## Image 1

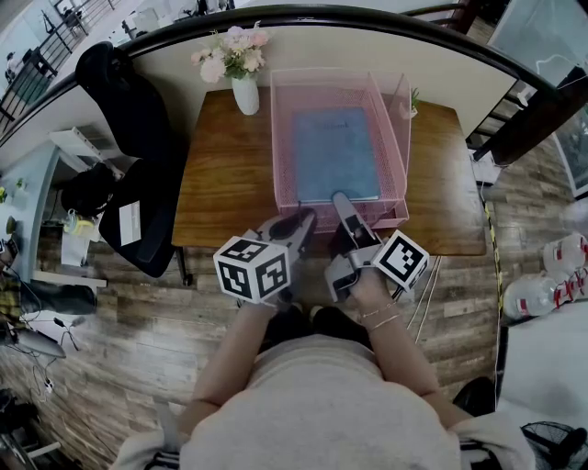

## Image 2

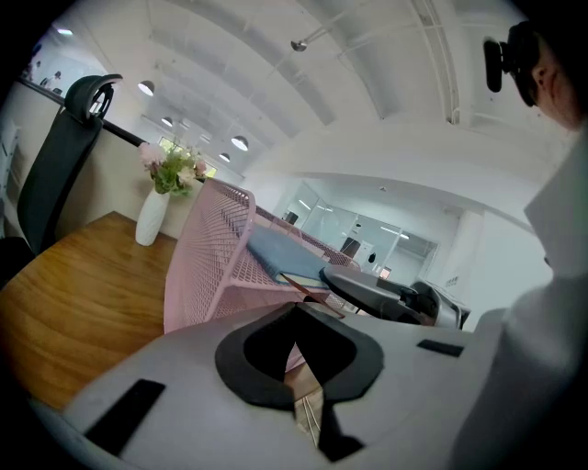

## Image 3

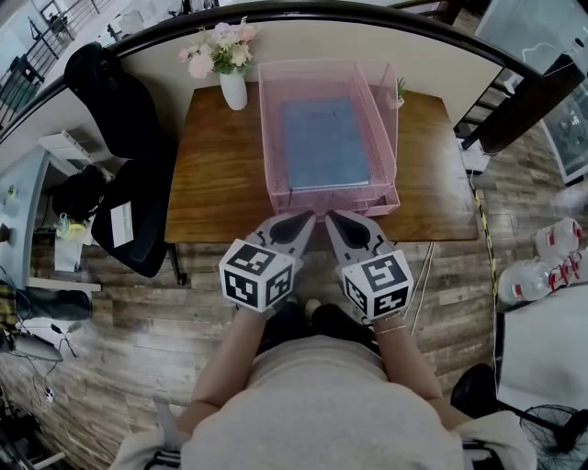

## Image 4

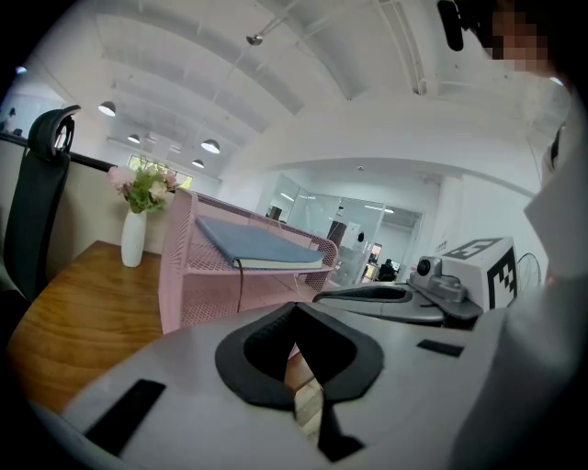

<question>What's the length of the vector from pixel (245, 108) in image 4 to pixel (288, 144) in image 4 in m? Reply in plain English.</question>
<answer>Approximately 1.66m.</answer>
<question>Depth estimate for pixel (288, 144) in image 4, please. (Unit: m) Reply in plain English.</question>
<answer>About 2.58m from the camera.</answer>
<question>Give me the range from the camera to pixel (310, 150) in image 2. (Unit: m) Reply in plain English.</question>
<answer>Approximately 2.79m.</answer>
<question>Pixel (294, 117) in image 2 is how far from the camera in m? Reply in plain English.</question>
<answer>2.92m from the camera.</answer>
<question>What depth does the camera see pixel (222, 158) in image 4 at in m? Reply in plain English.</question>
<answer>That's 4.48m.</answer>
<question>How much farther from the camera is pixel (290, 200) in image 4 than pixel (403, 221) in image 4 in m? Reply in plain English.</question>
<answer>Depth difference is 1.07m.</answer>
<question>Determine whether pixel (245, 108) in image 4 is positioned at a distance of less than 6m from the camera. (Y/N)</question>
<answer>Y.</answer>
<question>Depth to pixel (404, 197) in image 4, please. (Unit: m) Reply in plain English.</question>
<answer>I'd say 2.58m.</answer>
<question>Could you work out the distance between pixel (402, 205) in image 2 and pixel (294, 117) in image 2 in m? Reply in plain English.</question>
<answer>I get 3.42m.</answer>
